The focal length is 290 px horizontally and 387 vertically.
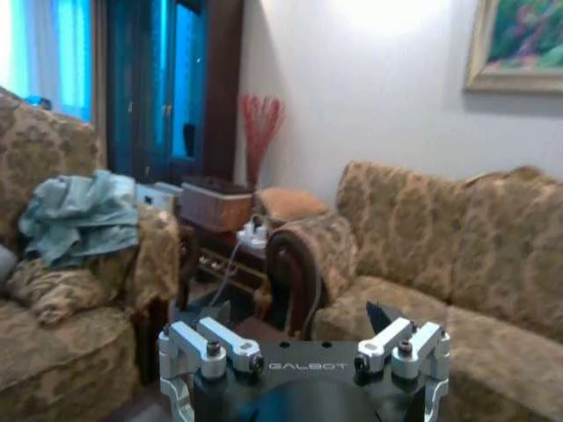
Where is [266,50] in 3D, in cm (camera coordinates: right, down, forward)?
(-15.1, -109.4, 248.5)

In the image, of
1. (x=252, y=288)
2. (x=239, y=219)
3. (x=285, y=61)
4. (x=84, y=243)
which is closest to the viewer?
(x=84, y=243)

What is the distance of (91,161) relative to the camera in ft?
4.697

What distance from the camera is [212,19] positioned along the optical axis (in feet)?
7.510

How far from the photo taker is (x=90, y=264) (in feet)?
3.523

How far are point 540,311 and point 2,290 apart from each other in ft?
7.434

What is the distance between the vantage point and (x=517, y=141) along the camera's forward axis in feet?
5.496

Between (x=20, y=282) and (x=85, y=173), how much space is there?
1.722 ft

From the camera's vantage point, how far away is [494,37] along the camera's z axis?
167.7 cm

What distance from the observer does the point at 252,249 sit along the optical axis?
1.666 m

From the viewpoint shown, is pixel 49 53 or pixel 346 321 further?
pixel 49 53

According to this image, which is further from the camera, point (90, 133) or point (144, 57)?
point (144, 57)

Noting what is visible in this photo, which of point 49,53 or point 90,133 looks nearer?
point 90,133

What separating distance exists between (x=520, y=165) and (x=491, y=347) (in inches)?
38.19

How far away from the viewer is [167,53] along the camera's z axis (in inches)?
98.51

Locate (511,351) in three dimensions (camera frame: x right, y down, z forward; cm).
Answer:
(93.7, 41.3, 116.8)

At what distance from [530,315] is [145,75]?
126.30 inches

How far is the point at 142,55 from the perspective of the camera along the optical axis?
2.747 metres

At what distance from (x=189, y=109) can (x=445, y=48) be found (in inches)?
77.80

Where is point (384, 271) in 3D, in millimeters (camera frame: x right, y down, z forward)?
(607, 243, 1722)

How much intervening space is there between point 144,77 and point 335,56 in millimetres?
1848

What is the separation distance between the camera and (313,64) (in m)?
2.279

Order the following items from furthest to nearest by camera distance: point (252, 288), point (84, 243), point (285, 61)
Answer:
point (285, 61)
point (252, 288)
point (84, 243)
